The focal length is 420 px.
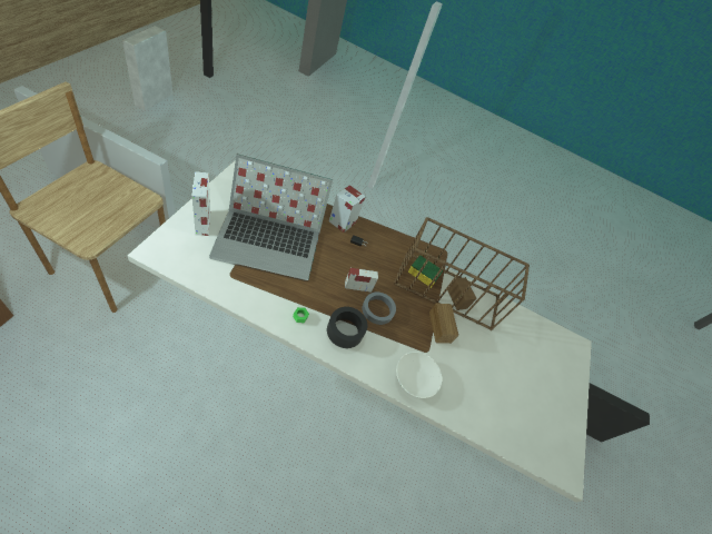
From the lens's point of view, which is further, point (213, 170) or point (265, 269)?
point (213, 170)

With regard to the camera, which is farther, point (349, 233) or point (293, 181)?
point (349, 233)

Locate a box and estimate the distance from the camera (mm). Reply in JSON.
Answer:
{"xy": [201, 203], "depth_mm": 1162}

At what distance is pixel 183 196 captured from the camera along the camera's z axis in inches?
100.06

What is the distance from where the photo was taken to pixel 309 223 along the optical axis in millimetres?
1361

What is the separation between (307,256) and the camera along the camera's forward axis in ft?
4.285

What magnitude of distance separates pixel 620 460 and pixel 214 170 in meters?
2.910

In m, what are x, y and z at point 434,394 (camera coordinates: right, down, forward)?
(0.210, 0.341, 1.115)

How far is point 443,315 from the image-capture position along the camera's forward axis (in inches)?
49.00

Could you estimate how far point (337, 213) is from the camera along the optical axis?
4.526 ft

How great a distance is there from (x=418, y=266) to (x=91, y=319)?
63.04 inches

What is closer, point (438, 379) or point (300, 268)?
point (438, 379)

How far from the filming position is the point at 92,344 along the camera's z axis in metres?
1.908

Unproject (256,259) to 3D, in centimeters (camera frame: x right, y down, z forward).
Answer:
(-30.0, -2.2, 125.3)

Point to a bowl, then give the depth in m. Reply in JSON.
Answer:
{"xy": [418, 374], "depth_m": 1.169}

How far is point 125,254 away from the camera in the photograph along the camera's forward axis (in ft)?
7.272

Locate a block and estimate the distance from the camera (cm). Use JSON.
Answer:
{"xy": [457, 293], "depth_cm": 132.6}

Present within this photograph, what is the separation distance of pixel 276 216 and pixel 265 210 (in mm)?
39

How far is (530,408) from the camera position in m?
1.195

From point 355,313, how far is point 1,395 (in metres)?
1.590
